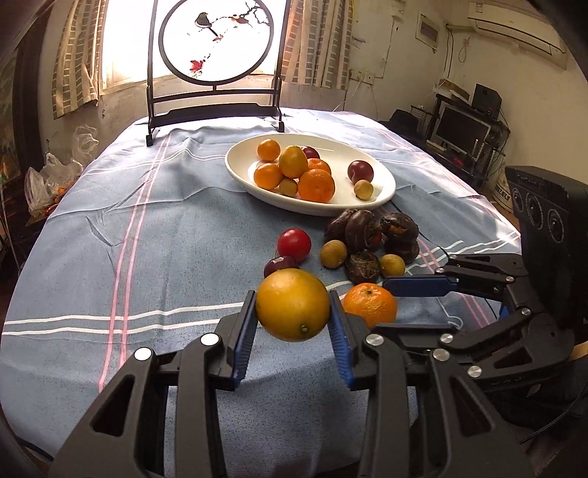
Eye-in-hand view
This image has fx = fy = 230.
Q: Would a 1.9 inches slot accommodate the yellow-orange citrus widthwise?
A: yes
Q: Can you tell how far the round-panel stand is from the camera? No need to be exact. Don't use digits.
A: twenty inches
